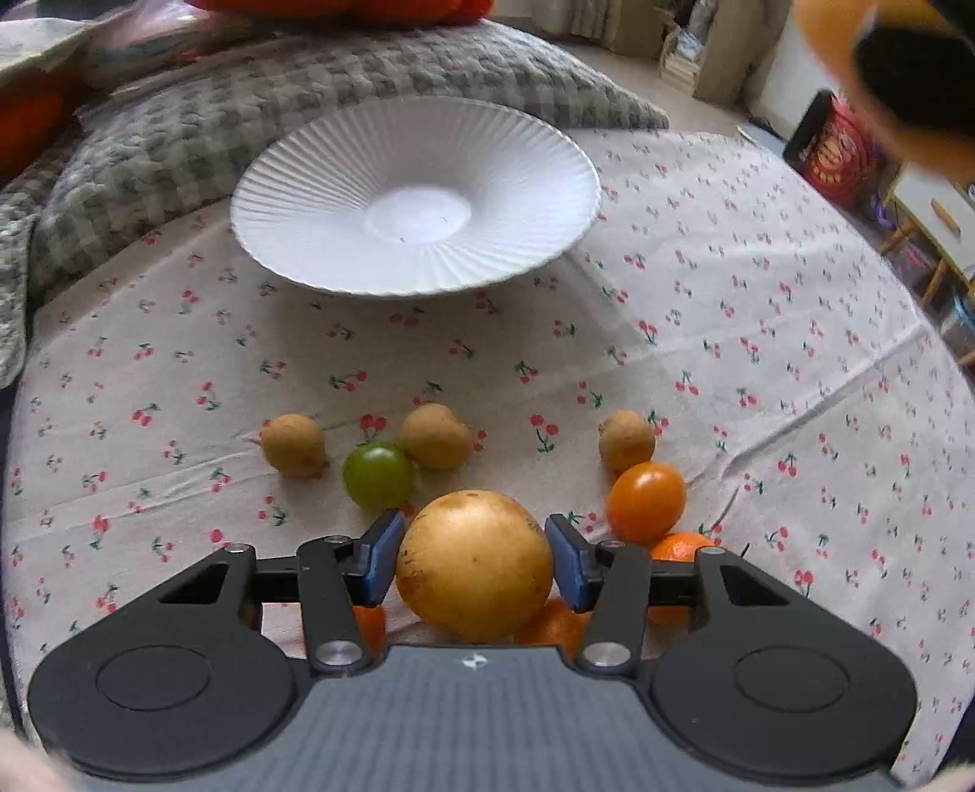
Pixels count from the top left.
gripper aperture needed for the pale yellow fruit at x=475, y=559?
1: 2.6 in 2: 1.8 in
2
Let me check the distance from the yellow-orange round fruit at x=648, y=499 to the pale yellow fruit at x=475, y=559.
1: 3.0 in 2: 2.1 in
1
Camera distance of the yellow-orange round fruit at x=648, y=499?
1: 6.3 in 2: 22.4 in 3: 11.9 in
1
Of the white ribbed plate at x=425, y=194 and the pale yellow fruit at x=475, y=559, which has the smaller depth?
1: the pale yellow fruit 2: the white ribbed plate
1
